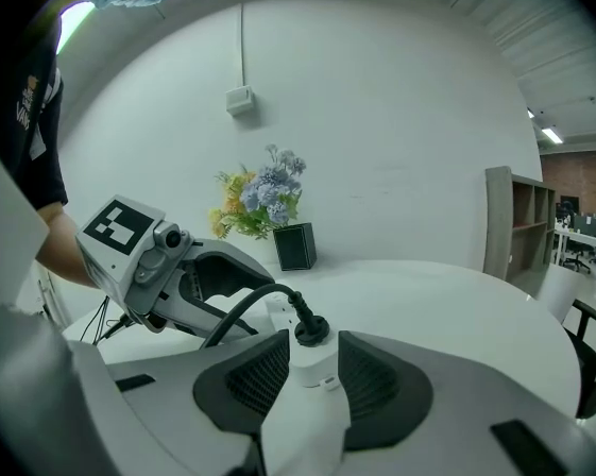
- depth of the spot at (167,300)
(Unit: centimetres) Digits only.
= 12.0
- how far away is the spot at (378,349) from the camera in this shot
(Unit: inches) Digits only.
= 2.7
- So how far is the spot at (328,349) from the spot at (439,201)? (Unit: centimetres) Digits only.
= 69.7
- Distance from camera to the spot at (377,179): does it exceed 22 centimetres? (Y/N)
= Y.
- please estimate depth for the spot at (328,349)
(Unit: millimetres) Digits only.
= 124
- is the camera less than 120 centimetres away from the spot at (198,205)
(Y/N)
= Y.
